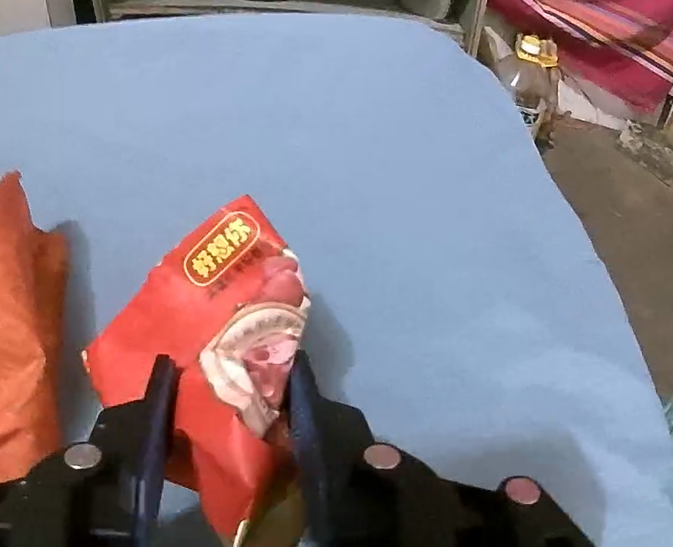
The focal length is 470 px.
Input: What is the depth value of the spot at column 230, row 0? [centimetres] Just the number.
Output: 79.6
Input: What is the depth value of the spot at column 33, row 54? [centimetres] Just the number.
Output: 28.6
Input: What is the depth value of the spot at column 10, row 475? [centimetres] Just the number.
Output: 10.4
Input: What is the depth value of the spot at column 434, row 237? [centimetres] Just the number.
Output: 21.2
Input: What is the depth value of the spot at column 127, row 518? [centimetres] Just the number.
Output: 6.2
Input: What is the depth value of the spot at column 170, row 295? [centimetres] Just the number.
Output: 12.5
